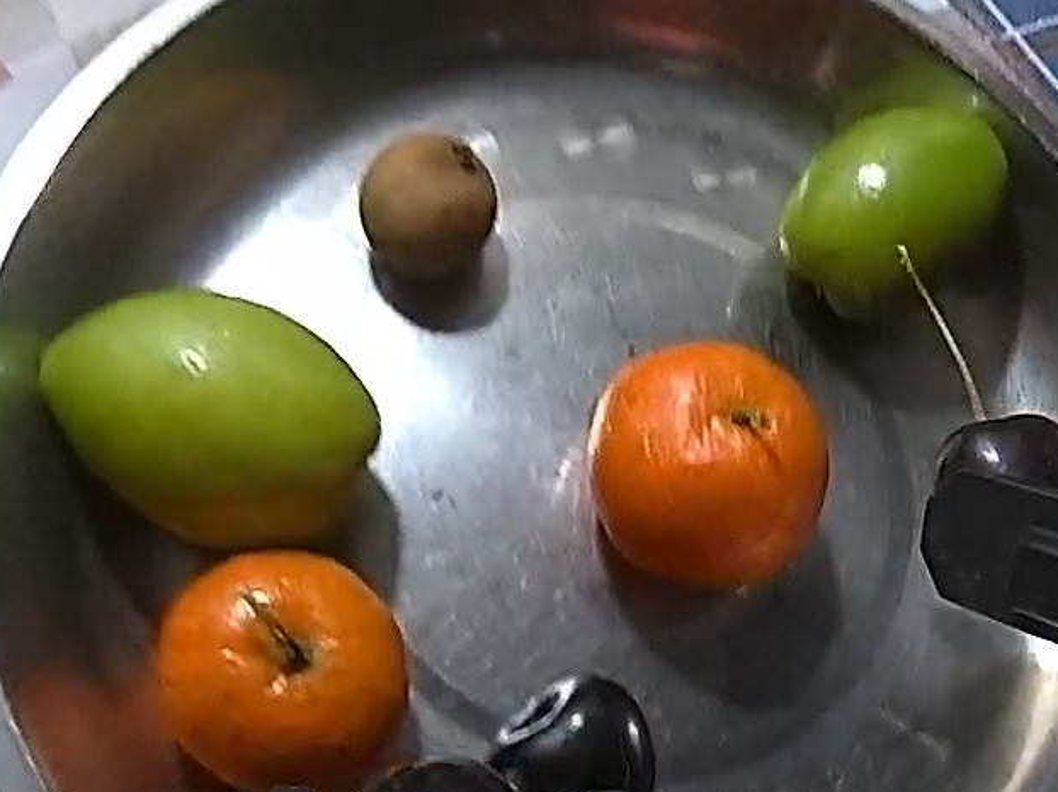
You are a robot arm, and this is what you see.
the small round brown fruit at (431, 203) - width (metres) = 0.024
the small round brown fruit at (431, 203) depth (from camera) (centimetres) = 17.6
